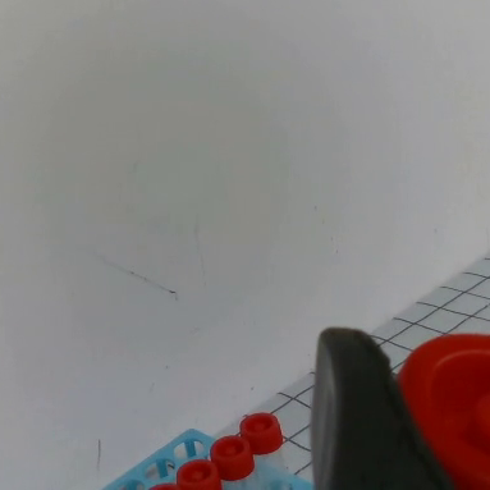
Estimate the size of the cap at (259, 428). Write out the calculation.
Real size: about 2.9 cm
Endpoints: (256, 413), (266, 452)
Size in pixels = sqrt((266 - 256)^2 + (452 - 413)^2) = 40 px
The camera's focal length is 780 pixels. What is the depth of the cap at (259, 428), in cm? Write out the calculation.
Distance = focal length * real size / size in pixels = 780 * 2.9 / 40 = 56.5 cm
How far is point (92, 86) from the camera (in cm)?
60.7
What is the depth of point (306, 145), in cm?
76.1
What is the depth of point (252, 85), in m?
0.707
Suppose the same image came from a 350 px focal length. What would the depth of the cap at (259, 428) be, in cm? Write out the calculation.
Distance = focal length * real size / size in pixels = 350 * 2.9 / 40 = 25.4 cm
